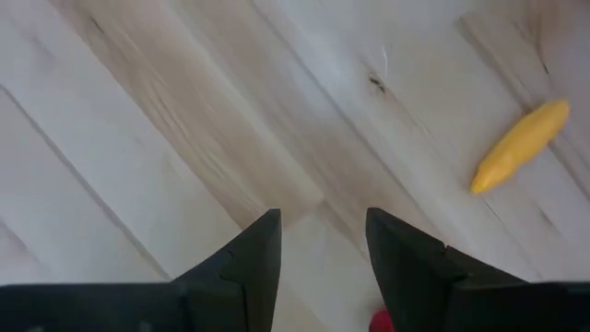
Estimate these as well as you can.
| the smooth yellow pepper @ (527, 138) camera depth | 5.9 inches. |
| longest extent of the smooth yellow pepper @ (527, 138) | 2.5 inches. |
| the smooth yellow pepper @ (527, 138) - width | 0.7 inches. |
